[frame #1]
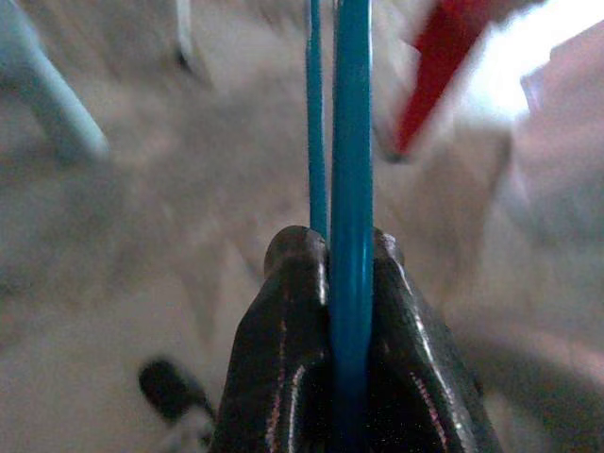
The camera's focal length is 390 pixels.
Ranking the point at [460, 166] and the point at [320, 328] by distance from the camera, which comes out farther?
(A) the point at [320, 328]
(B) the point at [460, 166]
(B) the point at [460, 166]

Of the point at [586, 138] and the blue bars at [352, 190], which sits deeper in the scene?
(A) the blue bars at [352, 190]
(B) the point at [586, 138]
(B) the point at [586, 138]

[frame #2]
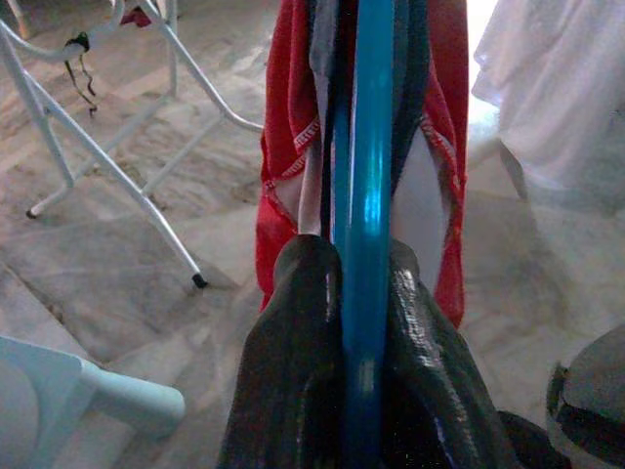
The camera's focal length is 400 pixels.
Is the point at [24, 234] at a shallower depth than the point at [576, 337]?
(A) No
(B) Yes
(A) No

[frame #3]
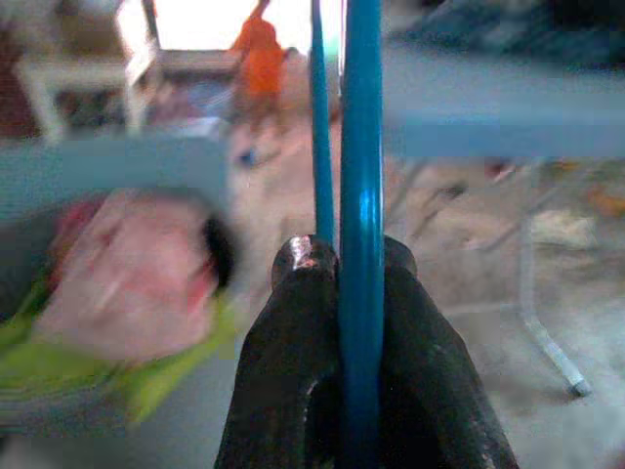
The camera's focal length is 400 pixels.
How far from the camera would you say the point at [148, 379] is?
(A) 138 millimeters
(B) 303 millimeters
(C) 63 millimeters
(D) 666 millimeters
(B) 303 millimeters

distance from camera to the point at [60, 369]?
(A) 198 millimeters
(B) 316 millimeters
(B) 316 millimeters

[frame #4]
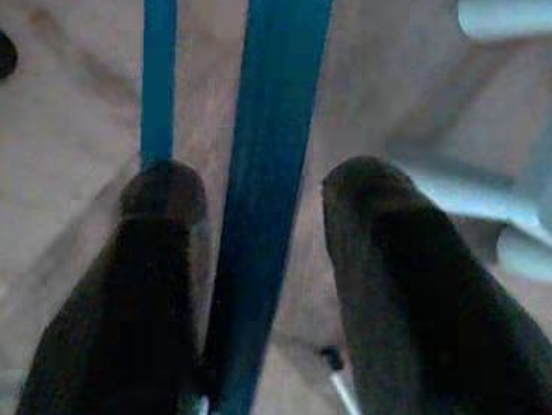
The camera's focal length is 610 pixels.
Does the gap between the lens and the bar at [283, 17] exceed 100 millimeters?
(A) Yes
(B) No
(B) No

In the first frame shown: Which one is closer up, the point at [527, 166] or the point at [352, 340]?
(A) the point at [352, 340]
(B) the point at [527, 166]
(A) the point at [352, 340]

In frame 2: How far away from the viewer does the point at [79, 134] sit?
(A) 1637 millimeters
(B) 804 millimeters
(B) 804 millimeters

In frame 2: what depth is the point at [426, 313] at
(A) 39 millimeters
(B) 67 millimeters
(B) 67 millimeters

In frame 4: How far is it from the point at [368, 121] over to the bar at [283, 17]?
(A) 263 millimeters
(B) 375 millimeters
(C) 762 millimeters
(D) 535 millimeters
(C) 762 millimeters

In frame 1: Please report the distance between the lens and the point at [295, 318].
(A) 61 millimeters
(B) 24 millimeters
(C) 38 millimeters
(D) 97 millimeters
(A) 61 millimeters

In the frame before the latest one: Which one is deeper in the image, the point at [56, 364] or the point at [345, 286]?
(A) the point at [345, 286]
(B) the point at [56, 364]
(B) the point at [56, 364]

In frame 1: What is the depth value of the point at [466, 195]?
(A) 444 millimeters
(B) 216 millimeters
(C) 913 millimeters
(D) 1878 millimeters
(C) 913 millimeters

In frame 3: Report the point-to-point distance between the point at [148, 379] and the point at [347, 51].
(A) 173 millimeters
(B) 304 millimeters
(B) 304 millimeters

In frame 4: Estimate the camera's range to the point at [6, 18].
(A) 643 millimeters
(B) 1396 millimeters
(A) 643 millimeters

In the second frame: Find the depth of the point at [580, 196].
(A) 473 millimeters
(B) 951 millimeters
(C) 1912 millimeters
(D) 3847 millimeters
(B) 951 millimeters

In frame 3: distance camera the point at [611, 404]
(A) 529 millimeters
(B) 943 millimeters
(B) 943 millimeters

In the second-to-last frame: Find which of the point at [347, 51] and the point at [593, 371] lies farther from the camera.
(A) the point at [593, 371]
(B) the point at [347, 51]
(A) the point at [593, 371]

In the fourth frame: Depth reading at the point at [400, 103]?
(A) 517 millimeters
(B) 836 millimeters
(B) 836 millimeters

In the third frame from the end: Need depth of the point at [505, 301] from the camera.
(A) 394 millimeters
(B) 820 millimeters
(B) 820 millimeters

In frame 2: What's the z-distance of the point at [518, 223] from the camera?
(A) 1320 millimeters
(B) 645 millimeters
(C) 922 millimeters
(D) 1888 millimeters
(C) 922 millimeters

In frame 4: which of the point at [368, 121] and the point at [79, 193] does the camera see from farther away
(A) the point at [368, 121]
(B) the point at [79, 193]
(A) the point at [368, 121]

